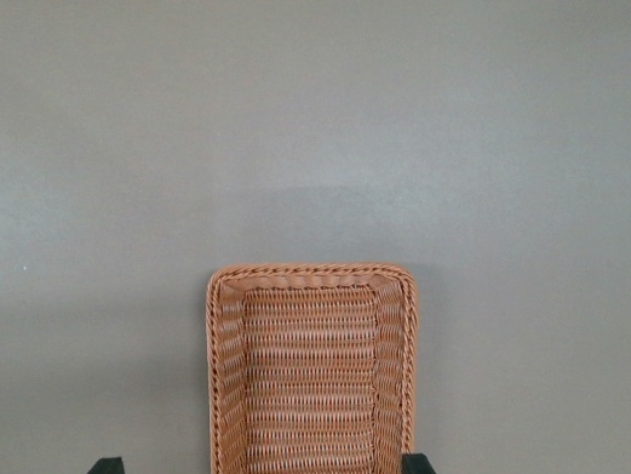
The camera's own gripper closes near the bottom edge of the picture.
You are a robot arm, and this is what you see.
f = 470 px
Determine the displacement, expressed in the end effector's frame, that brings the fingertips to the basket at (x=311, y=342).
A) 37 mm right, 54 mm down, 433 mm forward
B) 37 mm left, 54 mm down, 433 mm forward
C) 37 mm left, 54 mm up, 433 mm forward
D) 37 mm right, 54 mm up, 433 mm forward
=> A
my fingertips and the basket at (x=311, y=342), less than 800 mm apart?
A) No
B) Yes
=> B
